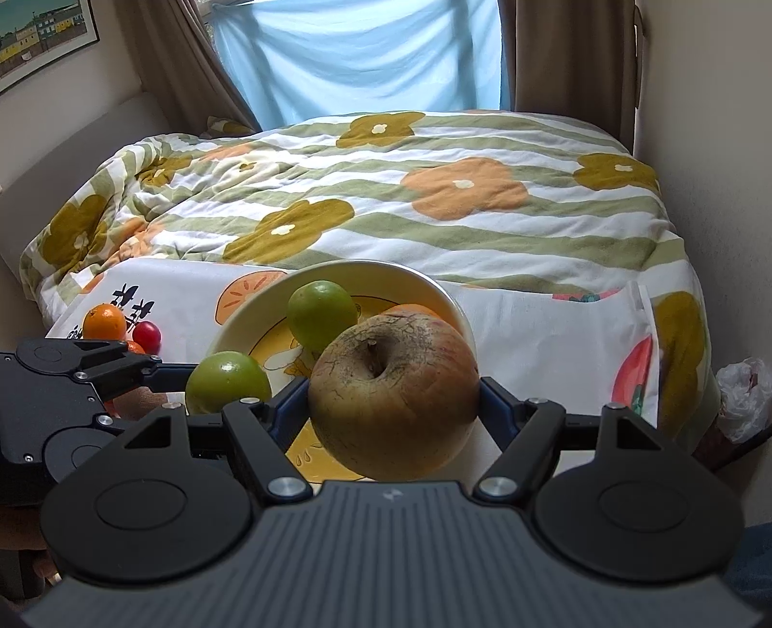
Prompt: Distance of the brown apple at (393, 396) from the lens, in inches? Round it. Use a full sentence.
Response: The z-distance from the camera to the brown apple at (393, 396) is 4 inches.

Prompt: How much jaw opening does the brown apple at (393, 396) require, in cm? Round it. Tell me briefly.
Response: Measured across, the brown apple at (393, 396) comes to 6 centimeters.

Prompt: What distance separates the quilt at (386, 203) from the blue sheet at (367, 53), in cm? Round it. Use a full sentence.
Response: Taking depth into account, the quilt at (386, 203) and the blue sheet at (367, 53) are 97 centimeters apart.

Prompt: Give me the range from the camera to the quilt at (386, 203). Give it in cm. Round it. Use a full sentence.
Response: The quilt at (386, 203) has a depth from the camera of 76 centimeters.

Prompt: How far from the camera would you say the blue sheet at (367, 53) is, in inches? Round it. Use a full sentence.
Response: The camera sees the blue sheet at (367, 53) at a depth of 50 inches.

